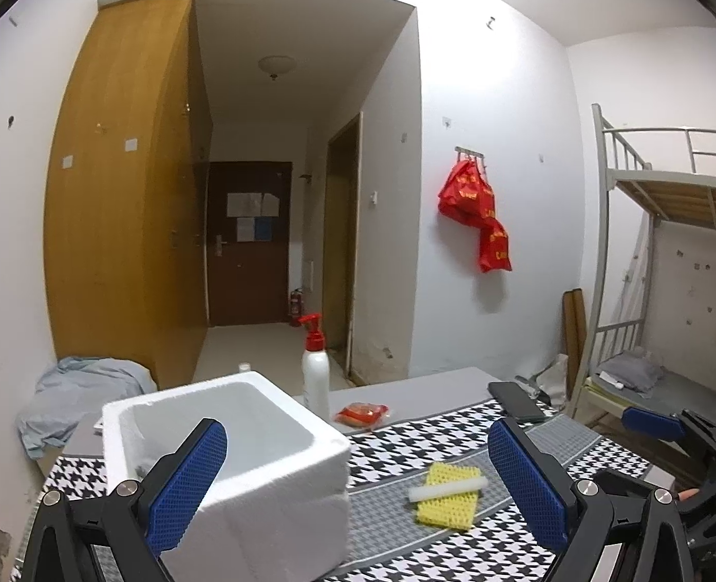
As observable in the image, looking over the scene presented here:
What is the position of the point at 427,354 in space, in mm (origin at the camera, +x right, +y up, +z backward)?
(371, -332, -1630)

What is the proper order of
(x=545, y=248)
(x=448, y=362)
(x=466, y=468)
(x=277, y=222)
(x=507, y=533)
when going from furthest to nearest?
(x=277, y=222)
(x=545, y=248)
(x=448, y=362)
(x=466, y=468)
(x=507, y=533)

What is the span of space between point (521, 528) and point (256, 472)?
0.32m

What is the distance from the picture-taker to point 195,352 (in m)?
2.49

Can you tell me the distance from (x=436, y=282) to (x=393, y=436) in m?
1.19

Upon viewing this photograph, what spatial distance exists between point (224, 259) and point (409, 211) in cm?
279.7

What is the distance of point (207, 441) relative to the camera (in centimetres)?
8.8

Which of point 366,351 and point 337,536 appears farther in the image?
point 366,351

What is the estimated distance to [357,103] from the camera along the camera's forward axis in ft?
7.23

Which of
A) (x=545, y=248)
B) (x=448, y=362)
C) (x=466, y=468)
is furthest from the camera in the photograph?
(x=545, y=248)

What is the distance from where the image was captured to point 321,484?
195mm

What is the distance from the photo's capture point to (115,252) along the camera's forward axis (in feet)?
3.60

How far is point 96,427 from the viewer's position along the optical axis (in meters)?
0.38

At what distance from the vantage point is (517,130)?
1.65m

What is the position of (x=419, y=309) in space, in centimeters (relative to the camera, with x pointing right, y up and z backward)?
(31.1, -9.0, -156.8)

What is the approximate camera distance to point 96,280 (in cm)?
107.5

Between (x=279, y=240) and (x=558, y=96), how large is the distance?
342.2 cm

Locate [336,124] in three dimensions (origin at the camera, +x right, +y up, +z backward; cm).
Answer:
(-19.9, 157.1, -267.4)

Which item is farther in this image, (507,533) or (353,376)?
(353,376)

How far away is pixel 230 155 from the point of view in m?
3.46

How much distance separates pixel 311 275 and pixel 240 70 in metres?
2.30

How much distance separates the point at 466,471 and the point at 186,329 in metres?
2.33

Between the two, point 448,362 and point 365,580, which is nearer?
point 365,580
